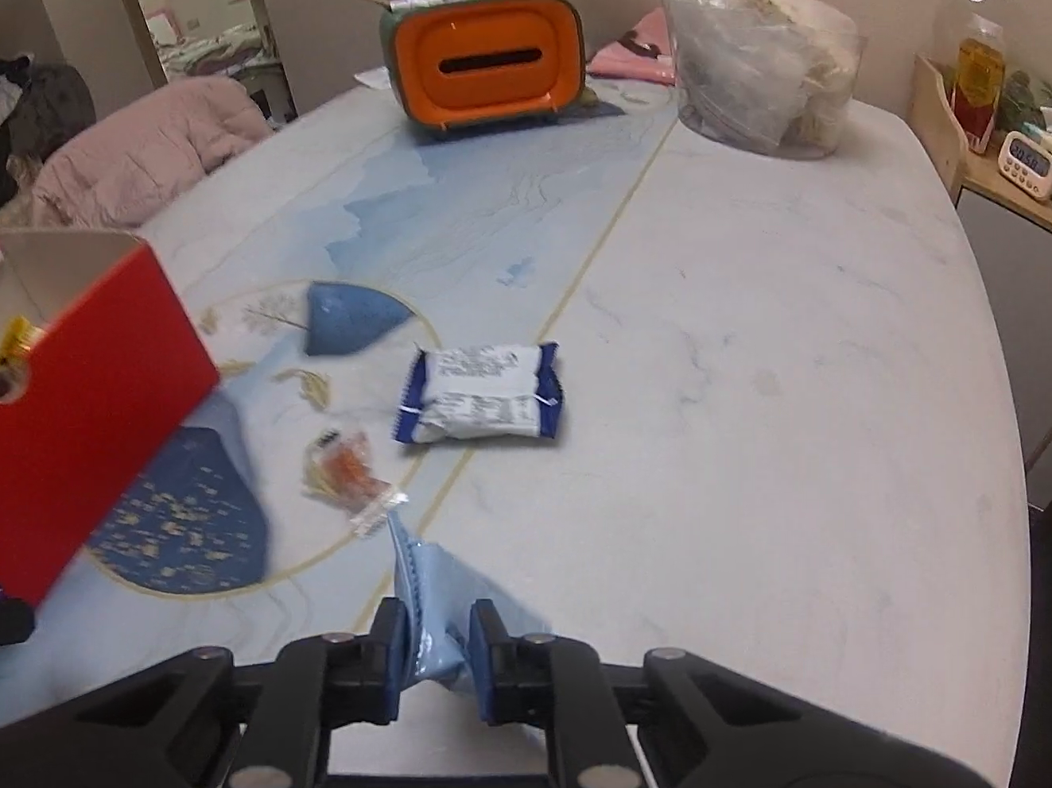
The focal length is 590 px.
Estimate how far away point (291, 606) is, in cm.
25.5
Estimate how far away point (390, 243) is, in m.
0.422
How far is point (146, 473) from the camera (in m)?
0.321
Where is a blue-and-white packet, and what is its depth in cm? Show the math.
Pixel: (482, 403)
Edges: (401, 395), (562, 391)
Span in the image = √((562 - 401)² + (395 - 391)²) = 161 px
True span ≈ 8.2 cm
Depth = focal length · true span / span in the image = 590 · 8.2 / 161 = 30.0 cm
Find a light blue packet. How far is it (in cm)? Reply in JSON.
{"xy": [430, 592], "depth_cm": 14.6}
